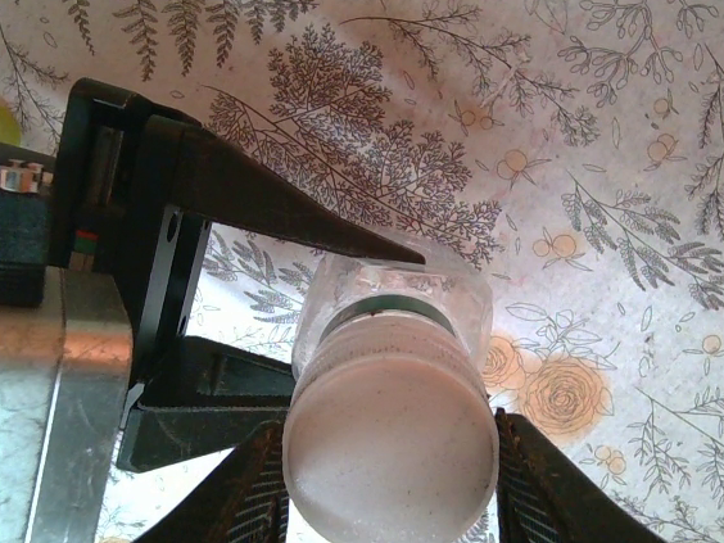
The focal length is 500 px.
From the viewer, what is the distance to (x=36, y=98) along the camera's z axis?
252 millimetres

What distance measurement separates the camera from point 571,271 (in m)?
0.240

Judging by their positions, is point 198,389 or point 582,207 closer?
point 198,389

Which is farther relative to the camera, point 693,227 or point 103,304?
point 693,227

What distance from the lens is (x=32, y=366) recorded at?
0.221ft

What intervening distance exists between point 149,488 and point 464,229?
8.75 inches

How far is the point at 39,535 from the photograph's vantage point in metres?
0.073

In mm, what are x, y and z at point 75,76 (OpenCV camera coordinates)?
(-141, -96, 248)

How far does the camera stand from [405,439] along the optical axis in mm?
85

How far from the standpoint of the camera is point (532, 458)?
0.074m

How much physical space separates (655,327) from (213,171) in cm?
22.1

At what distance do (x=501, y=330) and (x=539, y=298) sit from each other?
0.025 metres

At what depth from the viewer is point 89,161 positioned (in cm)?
12.4

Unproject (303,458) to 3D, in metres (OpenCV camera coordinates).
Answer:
(-0.010, 0.033, 0.088)

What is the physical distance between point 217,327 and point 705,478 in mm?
264

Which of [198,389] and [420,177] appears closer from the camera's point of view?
[198,389]

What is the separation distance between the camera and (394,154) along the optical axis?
0.787 feet

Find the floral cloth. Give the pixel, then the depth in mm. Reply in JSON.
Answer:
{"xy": [633, 155], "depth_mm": 230}
